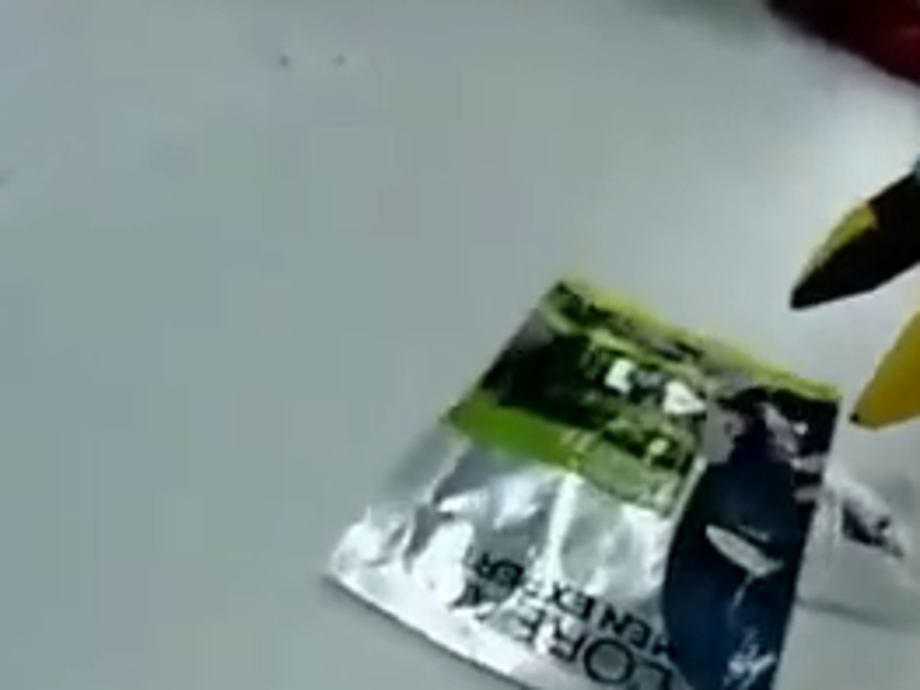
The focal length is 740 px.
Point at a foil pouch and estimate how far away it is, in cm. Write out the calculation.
Pixel: (596, 527)
Endpoints: (423, 434), (795, 589)
Span in the image = sqrt((795 - 423)^2 + (589 - 434)^2) = 403 px
Real span: about 12.0 cm
Depth = focal length * real span / span in the image = 740 * 12.0 / 403 = 22.0 cm
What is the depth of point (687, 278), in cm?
31.2
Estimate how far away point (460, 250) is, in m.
0.291
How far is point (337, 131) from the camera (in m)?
0.344
